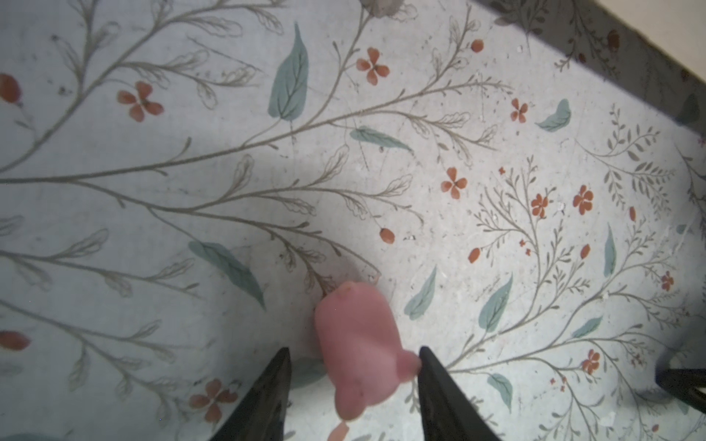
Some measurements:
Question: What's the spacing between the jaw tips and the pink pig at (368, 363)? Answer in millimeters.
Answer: 14 mm.

